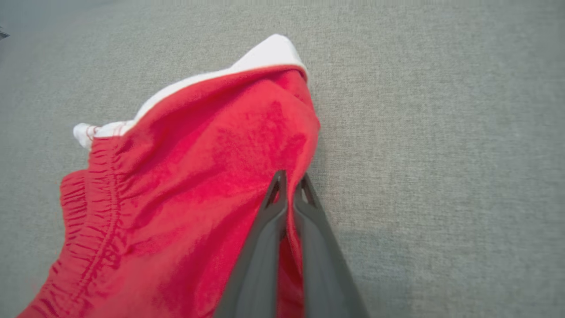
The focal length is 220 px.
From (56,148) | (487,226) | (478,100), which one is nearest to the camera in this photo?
(487,226)

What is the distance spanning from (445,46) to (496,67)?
3.3 cm

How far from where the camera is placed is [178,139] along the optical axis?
13.9 cm

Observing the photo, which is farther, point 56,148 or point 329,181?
point 56,148

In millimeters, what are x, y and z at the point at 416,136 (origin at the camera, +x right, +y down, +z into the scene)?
(78, -12, 124)

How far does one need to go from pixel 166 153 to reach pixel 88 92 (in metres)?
0.131

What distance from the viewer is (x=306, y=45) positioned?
0.531ft

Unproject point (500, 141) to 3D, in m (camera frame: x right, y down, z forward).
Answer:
(0.121, -0.009, 0.115)

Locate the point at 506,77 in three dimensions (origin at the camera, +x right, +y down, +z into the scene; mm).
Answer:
(137, -49, 126)

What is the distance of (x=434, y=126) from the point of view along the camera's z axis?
0.407 ft

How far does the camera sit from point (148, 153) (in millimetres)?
141

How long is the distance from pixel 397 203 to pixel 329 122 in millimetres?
61

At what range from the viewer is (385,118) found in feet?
0.429

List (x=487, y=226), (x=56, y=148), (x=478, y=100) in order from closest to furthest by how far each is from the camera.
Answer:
(x=487, y=226)
(x=478, y=100)
(x=56, y=148)

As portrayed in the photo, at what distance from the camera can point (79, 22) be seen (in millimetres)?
265

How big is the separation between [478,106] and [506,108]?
15mm

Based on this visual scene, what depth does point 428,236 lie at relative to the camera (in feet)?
0.355

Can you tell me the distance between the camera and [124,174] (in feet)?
0.475

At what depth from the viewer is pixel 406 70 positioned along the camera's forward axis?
0.457ft

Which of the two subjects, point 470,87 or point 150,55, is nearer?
point 470,87

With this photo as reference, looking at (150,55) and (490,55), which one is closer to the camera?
(490,55)

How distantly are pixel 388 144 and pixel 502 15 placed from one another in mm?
133

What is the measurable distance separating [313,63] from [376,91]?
48 millimetres
